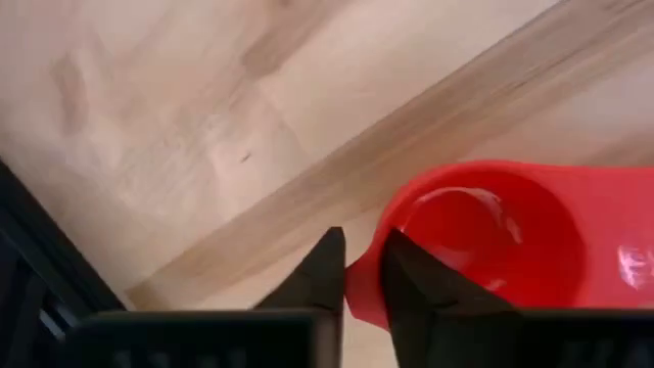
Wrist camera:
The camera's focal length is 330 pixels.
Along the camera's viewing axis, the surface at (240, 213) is 13.6 cm out.
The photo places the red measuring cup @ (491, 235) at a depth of 11.1 cm.
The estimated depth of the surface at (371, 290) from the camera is 9.4 cm.
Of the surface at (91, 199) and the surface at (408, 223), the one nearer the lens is the surface at (408, 223).
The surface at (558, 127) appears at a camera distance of 10.3 cm.
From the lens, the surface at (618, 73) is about 9.6 cm away.
